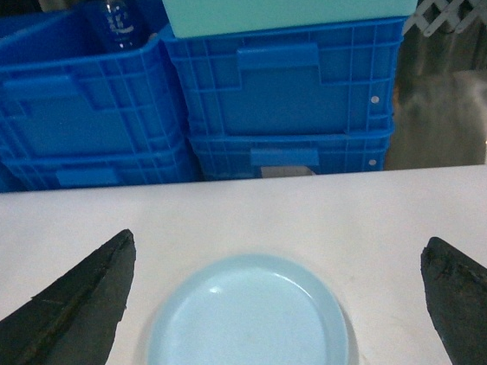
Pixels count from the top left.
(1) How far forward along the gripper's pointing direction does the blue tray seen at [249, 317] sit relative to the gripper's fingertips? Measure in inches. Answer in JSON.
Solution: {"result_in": 5.7}
